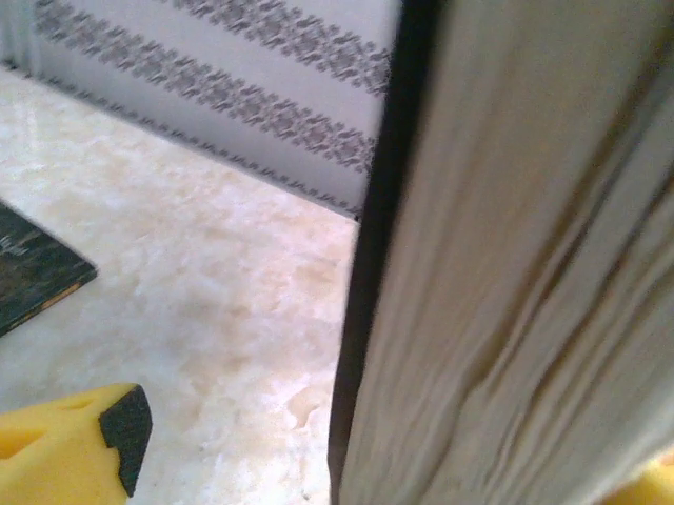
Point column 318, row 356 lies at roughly 458 mm from the camera.
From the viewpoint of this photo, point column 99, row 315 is 402 mm away.
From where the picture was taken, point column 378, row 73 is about 627 mm away.
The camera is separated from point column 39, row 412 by 76 mm.
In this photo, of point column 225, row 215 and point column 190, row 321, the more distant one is point column 225, row 215.
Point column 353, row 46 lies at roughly 613 mm from the camera.
